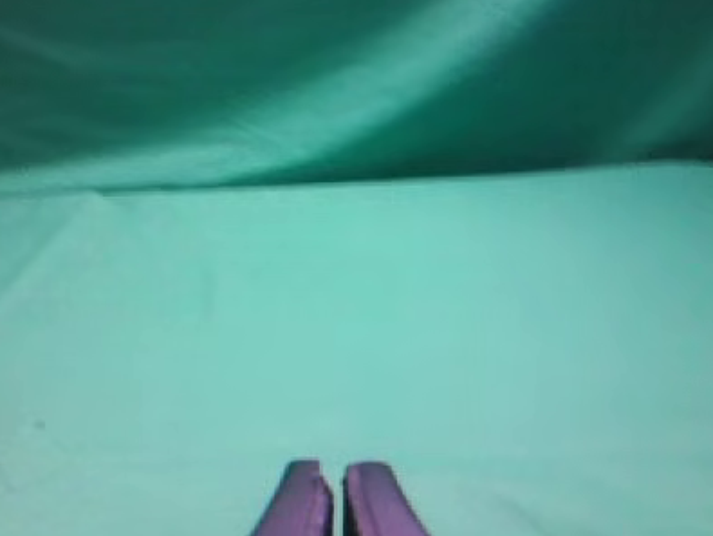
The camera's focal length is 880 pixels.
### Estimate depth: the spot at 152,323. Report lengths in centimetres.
54.5

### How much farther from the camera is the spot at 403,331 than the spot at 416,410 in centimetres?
7.2

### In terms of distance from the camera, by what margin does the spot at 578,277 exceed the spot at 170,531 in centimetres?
18.4

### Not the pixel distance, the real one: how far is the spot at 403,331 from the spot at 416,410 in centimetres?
8.0

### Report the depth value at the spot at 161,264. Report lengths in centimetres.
62.1

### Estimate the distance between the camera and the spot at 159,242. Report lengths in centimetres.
65.6

